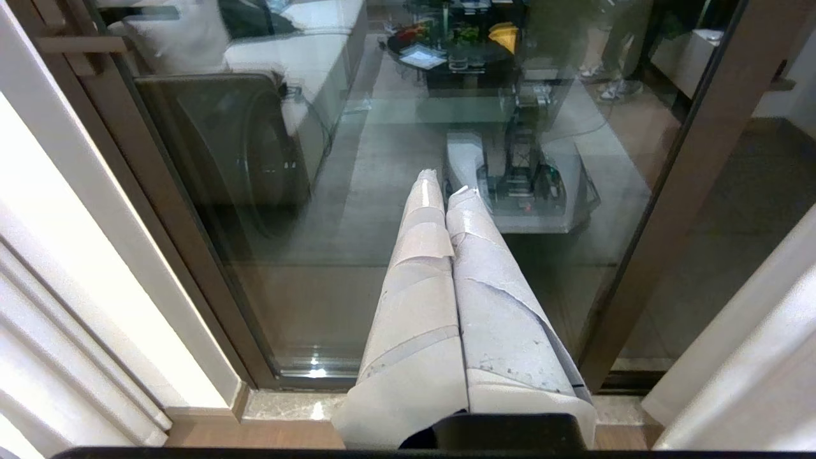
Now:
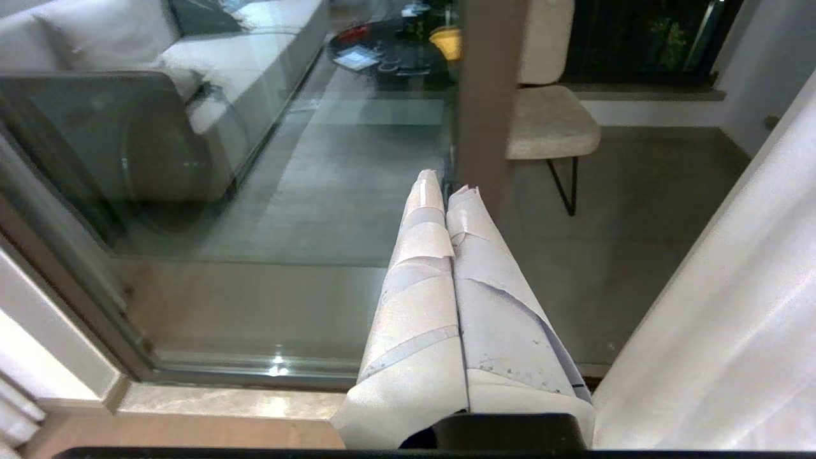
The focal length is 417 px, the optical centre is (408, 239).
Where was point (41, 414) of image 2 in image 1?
[168, 423]
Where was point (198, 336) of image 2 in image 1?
[316, 342]
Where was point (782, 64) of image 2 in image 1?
out of view
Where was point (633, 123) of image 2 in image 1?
hidden
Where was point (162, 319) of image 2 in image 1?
[283, 327]
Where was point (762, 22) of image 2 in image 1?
out of view
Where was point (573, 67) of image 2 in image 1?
hidden
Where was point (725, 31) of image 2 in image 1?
out of view
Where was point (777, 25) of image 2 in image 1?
out of view
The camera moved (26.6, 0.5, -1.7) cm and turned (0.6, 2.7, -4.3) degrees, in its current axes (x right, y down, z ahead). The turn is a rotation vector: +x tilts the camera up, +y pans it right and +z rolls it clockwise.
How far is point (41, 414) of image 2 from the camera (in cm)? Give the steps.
In image 1: (168, 423)
Lens distortion: small
Without the rotation = (168, 423) rotated by (-0.6, -2.7, 4.3) degrees = (126, 414)
Parallax in x = 126 - 41 = 85 px
Pixels from centre = 126 - 408 = -282 px
Depth = (focal length × move right - pixels from centre × move ahead) / parallax = (417 × 26.6 - (-282) × (-1.7)) / 85 = (11092.2 - 479.4) / 85 = 10612.8 / 85 = 124.9 cm
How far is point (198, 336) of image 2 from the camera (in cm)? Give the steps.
In image 1: (316, 342)
Lens distortion: small
Without the rotation = (316, 342) rotated by (-0.6, -2.7, 4.3) degrees = (287, 340)
Parallax in x = 287 - 198 = 89 px
Pixels from centre = 287 - 408 = -121 px
Depth = (focal length × move right - pixels from centre × move ahead) / parallax = (417 × 26.6 - (-121) × (-1.7)) / 89 = (11092.2 - 205.7) / 89 = 10886.5 / 89 = 122.3 cm
